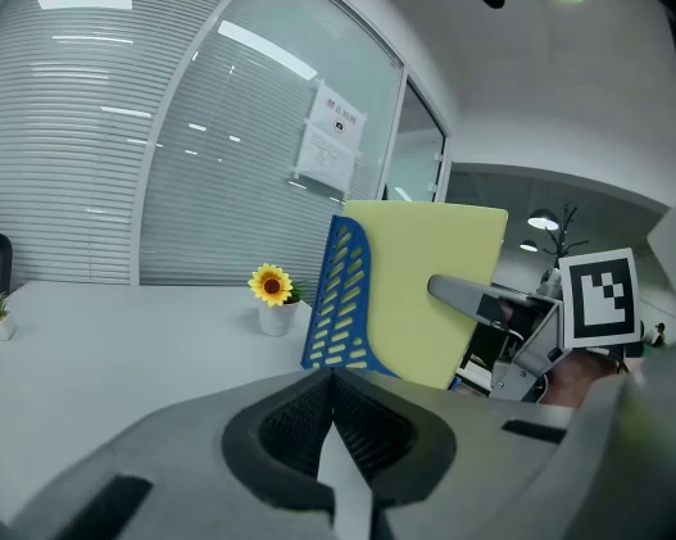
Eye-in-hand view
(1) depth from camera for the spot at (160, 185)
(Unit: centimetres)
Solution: 45.4 centimetres.
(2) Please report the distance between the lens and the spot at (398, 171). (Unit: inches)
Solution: 50.8 inches.
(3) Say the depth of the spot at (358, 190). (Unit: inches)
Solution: 40.3 inches.
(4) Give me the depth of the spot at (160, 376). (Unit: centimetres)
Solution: 22.7 centimetres.
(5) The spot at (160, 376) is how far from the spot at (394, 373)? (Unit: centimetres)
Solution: 37.4 centimetres.
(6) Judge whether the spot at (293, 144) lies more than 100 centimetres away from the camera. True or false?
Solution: False.
